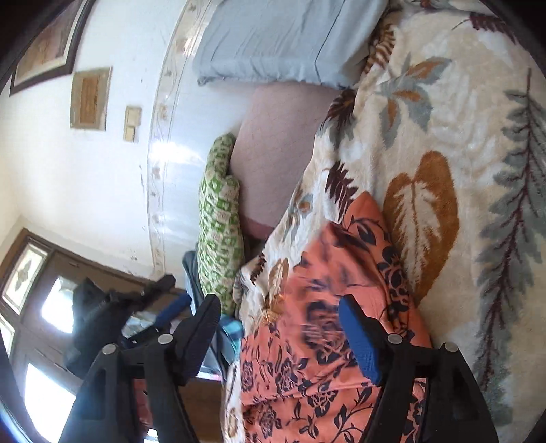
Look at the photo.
Looking through the camera, the spot at pixel (306, 406) is about 22 centimeters away.
The spot at pixel (399, 310) is at a depth of 14 centimeters.
Looking at the spot at pixel (416, 162) and the spot at pixel (190, 406), what sits nearer the lens is the spot at pixel (416, 162).
The camera sees the spot at pixel (245, 302) at a depth of 69 centimeters.
The 3D distance between the spot at pixel (399, 310) and the spot at pixel (174, 250) comes to 131 centimeters.
